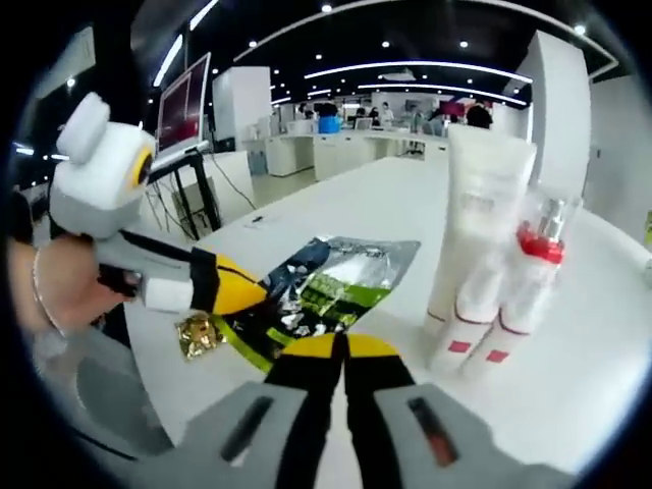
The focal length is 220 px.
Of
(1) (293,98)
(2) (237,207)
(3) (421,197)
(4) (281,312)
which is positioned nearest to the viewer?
(4) (281,312)

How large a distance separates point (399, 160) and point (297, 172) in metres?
3.12

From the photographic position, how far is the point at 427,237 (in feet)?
1.12

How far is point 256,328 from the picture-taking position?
0.14 metres

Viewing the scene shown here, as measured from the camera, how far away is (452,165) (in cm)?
11.0

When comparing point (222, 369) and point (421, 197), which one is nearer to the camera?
point (222, 369)

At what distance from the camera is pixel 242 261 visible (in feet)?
1.03

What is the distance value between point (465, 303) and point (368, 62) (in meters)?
5.34

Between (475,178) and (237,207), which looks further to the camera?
(237,207)

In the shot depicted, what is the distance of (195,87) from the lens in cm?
34.5

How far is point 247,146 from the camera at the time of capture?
368.7 centimetres

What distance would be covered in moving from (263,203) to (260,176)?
1509mm

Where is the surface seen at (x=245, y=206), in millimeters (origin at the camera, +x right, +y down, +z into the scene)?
(-924, -337, 2003)

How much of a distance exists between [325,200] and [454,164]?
41.4cm

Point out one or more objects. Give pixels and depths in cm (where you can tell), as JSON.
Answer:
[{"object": "red-capped bottle", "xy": [535, 265]}, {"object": "stand", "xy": [208, 192], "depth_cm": 63.6}, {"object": "tall white tube", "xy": [484, 214], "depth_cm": 10.6}, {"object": "small gold wrapper", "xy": [197, 332], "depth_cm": 19.0}, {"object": "table", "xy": [571, 387]}]

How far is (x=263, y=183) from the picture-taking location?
130.78 inches

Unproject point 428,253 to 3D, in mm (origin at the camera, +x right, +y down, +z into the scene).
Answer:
(141, 21, 307)

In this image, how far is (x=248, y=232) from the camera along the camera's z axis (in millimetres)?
392
